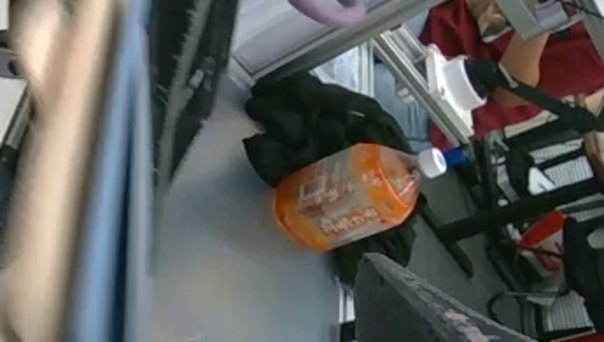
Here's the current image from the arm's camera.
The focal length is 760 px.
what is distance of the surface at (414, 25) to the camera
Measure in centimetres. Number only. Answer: 178.9
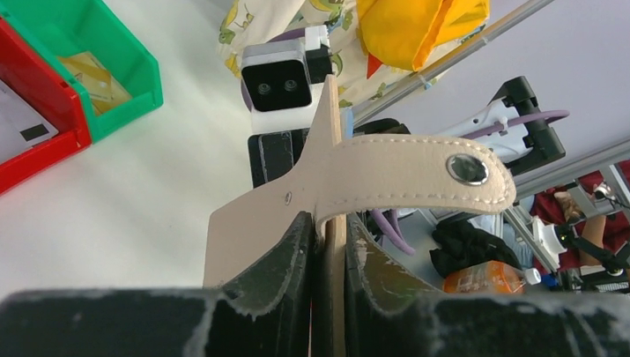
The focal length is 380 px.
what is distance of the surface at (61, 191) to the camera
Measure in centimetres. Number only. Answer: 44.3
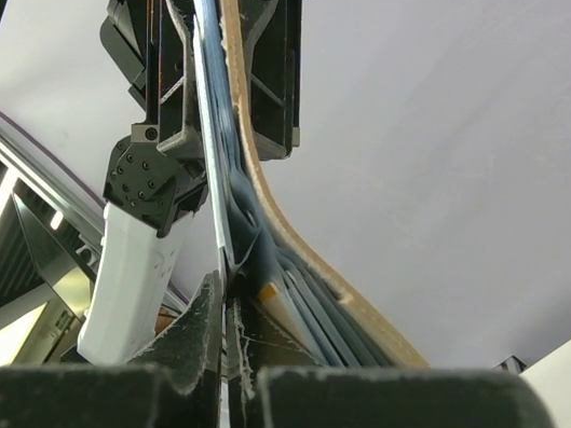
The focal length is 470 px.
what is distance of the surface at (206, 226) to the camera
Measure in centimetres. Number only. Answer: 72.1
